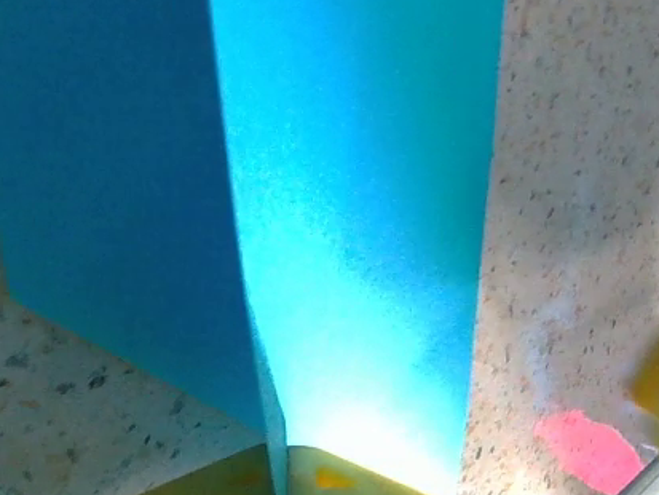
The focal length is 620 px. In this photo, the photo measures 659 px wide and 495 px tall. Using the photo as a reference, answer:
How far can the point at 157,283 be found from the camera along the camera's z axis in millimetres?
69

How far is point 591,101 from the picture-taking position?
0.573 feet

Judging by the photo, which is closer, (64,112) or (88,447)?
(64,112)

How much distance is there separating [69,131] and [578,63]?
0.460 ft

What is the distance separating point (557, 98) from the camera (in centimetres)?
16.1

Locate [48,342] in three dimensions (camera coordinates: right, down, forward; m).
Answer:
(-0.038, 0.013, 0.081)

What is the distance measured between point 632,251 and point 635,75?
6.4 cm

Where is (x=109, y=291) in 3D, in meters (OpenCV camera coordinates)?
(-0.026, 0.005, 0.071)

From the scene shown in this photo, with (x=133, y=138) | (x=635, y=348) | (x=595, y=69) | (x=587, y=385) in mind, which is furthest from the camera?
(x=635, y=348)

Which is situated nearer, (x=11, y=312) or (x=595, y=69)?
(x=11, y=312)

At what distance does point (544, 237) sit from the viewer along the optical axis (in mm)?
175

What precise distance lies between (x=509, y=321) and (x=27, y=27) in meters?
0.145

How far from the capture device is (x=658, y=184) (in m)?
0.226

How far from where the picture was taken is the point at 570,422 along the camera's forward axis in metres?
0.224

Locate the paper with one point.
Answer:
(358,158)

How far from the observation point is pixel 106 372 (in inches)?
3.49

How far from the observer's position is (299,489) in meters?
0.076

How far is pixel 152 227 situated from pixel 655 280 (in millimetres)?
233
